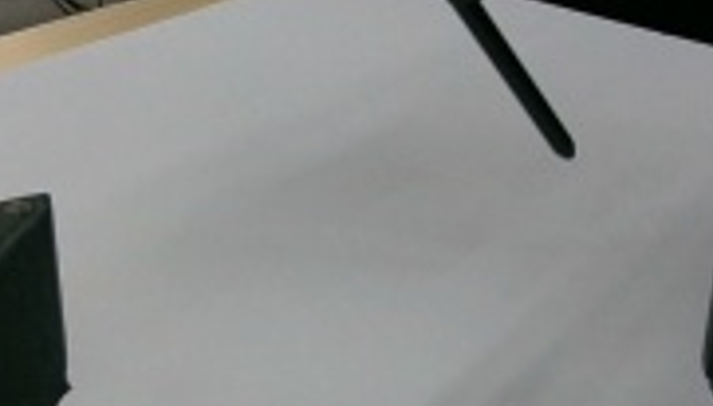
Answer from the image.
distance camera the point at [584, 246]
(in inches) 13.9
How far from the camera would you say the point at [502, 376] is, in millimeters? 285
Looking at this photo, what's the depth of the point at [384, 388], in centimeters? 27.7
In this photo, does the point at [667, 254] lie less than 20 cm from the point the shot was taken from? no
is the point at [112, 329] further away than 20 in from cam no
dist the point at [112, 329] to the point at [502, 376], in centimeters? 13.2
